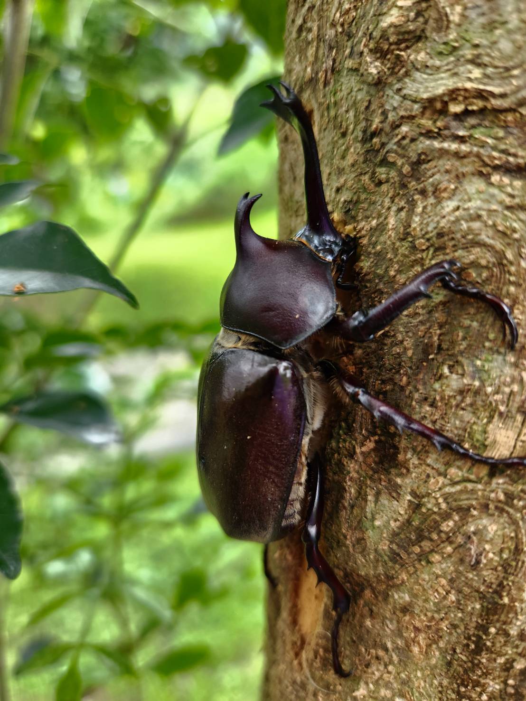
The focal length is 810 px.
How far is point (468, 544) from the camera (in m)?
0.097
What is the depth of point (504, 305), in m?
0.094
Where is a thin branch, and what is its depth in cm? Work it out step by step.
Position in the image: (143, 207)
Edges: (0, 446), (202, 92)
Span in pixels = √((202 − 0)² + (446 − 92)²) = 408 px
Actual span ≈ 9.1 cm
Depth = focal length × actual span / span in pixels = 810 × 9.1 / 408 = 18.1 cm
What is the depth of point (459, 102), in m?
0.095
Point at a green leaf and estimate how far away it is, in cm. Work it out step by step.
Position in the image: (248, 116)
Edges: (221, 155), (272, 76)
Span in pixels = √((272 − 221)² + (155 − 76)²) = 94 px
Actual span ≈ 1.6 cm
Depth = focal length × actual span / span in pixels = 810 × 1.6 / 94 = 13.8 cm
